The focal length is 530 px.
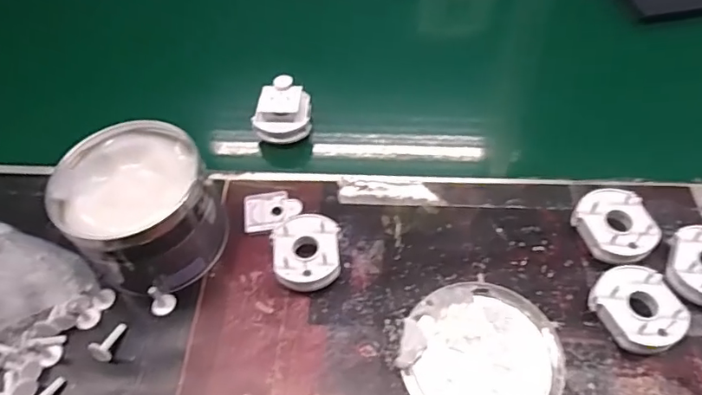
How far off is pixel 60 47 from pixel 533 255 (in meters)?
0.93

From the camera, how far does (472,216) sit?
52.8 centimetres

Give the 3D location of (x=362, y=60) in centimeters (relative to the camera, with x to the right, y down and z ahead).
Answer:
(2.5, -29.2, 113.0)

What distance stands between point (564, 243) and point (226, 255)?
32.5cm

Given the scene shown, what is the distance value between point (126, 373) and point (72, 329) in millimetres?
71

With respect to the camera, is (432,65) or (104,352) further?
(432,65)

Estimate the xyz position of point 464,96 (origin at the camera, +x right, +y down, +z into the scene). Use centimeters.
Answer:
(22.7, -20.3, 106.9)

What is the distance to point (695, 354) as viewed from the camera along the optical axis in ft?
1.43

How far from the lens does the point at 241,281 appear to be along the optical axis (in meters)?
0.50

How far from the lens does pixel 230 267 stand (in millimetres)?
511

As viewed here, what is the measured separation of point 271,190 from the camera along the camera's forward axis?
0.55 meters

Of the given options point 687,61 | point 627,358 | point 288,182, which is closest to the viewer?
point 627,358

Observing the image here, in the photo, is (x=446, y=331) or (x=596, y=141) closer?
(x=446, y=331)

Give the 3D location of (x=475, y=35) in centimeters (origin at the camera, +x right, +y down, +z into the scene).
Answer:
(22.9, -30.0, 98.1)

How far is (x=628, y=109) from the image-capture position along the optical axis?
85.7 centimetres

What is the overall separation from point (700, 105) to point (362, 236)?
0.61 meters

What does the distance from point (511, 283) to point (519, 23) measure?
594 mm

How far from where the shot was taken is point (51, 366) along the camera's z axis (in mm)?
466

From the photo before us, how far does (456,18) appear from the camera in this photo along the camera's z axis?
3.069 ft

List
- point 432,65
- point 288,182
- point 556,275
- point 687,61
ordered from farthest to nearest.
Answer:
point 432,65 → point 687,61 → point 288,182 → point 556,275

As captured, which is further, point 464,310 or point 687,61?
point 687,61

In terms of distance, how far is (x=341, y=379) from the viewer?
443mm

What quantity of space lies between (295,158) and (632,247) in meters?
0.36
